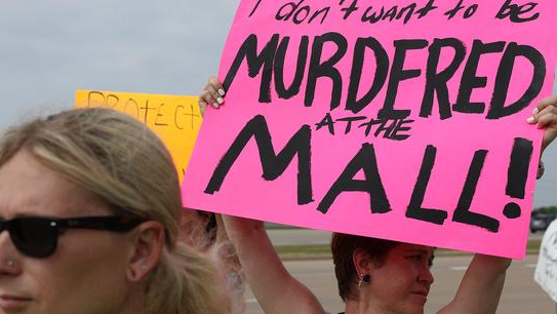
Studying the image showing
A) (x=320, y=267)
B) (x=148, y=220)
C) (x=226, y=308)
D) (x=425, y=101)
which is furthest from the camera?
(x=320, y=267)

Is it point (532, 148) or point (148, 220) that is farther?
point (532, 148)

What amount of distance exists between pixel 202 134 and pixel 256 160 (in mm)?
220

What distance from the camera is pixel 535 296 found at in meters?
14.6

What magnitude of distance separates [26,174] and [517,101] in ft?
4.07

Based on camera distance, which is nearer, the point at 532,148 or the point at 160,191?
the point at 160,191

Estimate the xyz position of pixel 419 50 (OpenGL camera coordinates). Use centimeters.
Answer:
(38, 29, -239)

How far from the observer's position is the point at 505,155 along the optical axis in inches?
84.7

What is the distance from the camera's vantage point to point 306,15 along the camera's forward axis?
263 cm

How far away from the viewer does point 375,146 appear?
7.62 feet

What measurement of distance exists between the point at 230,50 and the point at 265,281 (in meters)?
0.71

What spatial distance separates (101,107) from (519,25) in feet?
3.79

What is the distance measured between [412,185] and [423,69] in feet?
1.09

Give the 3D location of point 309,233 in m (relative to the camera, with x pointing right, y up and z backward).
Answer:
(1.56, -3.86, -44.64)

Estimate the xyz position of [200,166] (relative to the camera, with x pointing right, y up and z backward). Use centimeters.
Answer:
(-23, -3, -256)

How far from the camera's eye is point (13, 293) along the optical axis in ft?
4.92

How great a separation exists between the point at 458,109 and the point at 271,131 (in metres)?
0.53

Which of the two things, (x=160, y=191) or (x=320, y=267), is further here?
(x=320, y=267)

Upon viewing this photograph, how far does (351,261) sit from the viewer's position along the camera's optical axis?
2.60m

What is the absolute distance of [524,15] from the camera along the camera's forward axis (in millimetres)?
2296

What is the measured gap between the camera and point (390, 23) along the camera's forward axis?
97.3 inches

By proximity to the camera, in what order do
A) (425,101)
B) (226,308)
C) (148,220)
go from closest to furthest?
(148,220), (226,308), (425,101)

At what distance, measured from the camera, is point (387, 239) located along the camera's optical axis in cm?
239
